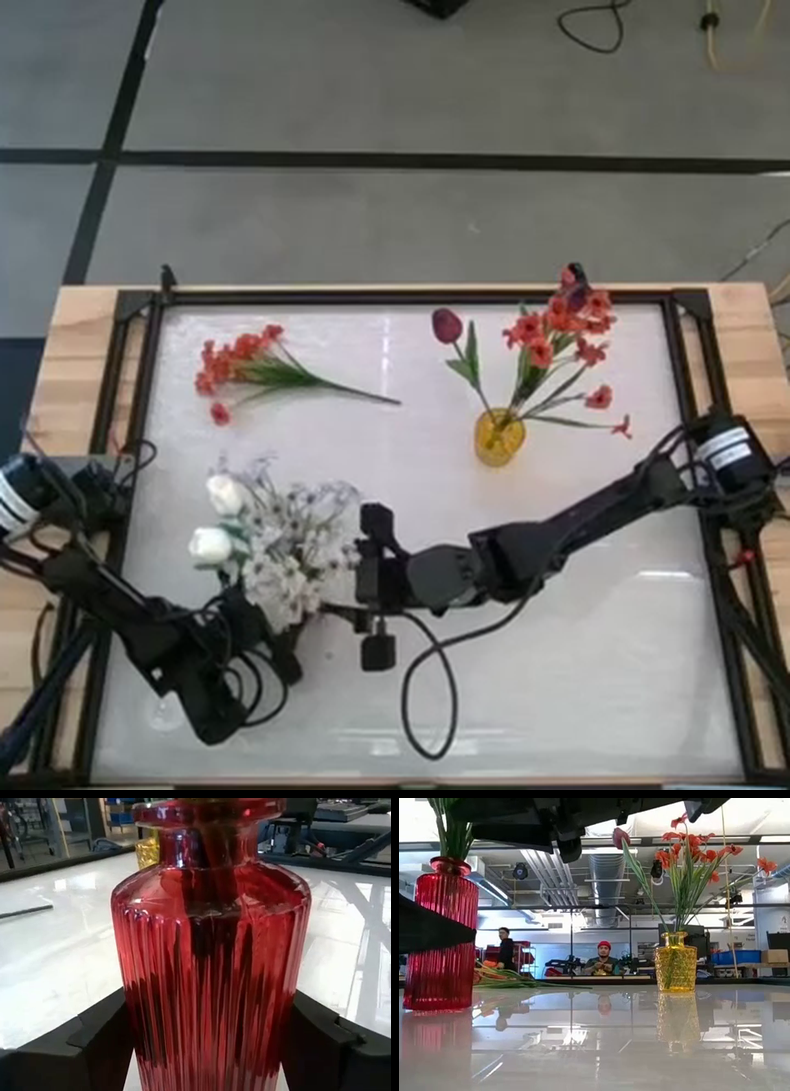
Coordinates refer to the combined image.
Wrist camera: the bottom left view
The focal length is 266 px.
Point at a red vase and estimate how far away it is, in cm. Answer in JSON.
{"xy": [210, 945], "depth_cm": 6.2}
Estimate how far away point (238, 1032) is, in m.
0.074
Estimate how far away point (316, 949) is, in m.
0.271
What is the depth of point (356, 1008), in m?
0.195
